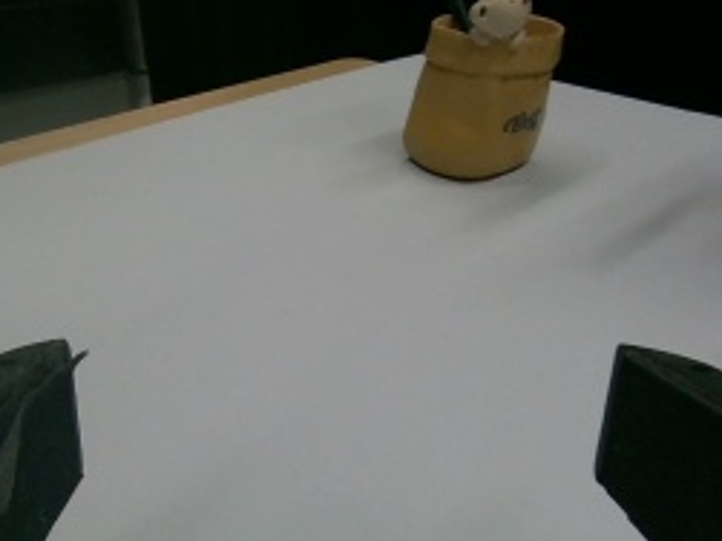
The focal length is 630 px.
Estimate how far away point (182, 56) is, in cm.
178.1
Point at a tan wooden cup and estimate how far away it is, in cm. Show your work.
Pixel: (476, 113)
Opposite edges: (420, 77), (546, 110)
Size in pixels = √((546 − 420)² + (110 − 77)²) = 130 px
Physical size ≈ 7.6 cm
Depth = focal length × physical size ÷ size in pixels = 630 × 7.6 ÷ 130 = 36.8 cm
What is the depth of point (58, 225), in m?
0.330
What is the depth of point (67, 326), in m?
0.258
